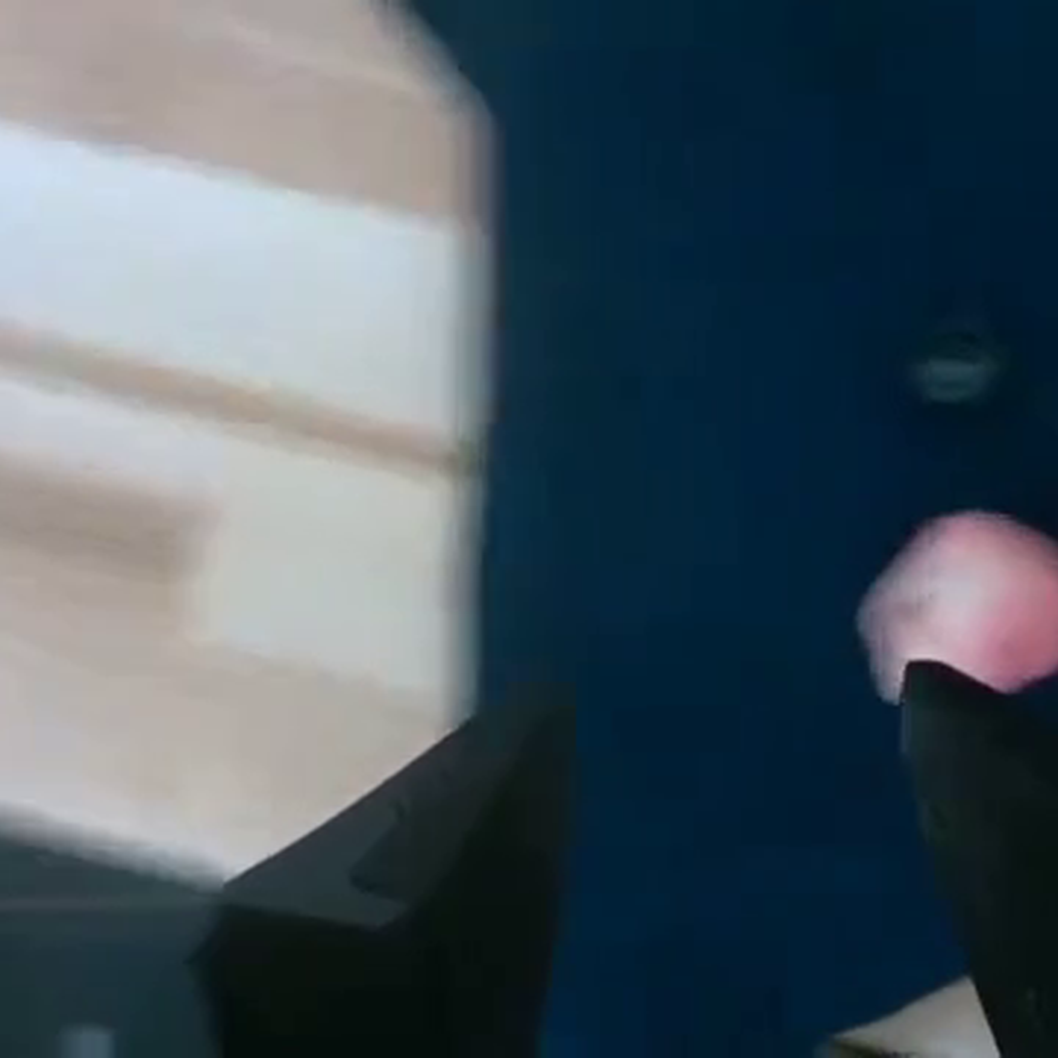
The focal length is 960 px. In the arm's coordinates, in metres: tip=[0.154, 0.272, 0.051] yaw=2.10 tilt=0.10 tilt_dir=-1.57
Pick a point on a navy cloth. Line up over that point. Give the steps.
Navy cloth: at (818, 180)
Where the gripper would land: (739, 546)
Error right in the picture ≈ 0.011 m
Error up in the picture ≈ 0.058 m
Picture right, in the arm's axes = (cos(yaw), sin(yaw)) = (cos(2.10), sin(2.10)) = (-0.505, 0.863)
Picture up, in the arm's axes = (-sin(yaw), cos(yaw)) = (-0.863, -0.505)
Move = error right · picture right + error up · picture up = 0.011 · (-0.505, 0.863) + 0.058 · (-0.863, -0.505) = (-0.056, -0.020) m
New position = tip + move = (0.154, 0.272) + (-0.056, -0.020) = (0.098, 0.252) m
Length of the move = √((-0.056)² + (-0.020)²) = 0.059 m
Lined up before the move (within 0.02 m)? 0.059 ≥ 0.02, so no
